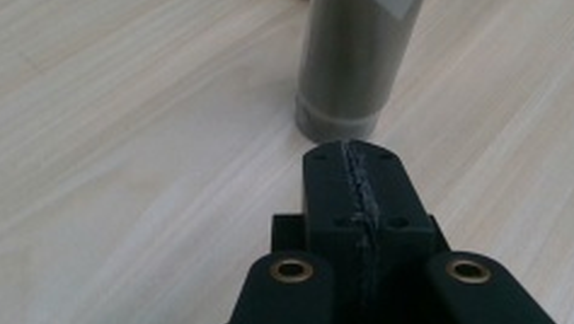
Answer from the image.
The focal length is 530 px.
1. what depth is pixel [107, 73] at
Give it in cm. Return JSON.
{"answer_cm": 24.2}
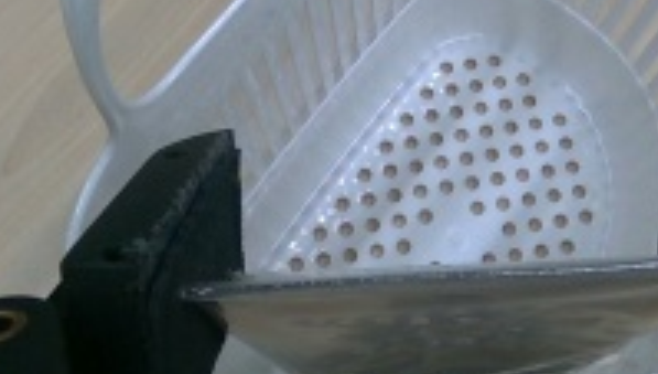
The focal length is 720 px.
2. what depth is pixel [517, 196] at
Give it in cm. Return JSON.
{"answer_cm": 22.8}
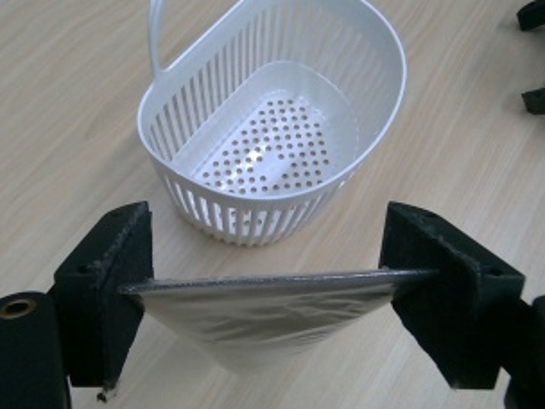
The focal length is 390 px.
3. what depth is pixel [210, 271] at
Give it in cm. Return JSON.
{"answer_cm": 26.8}
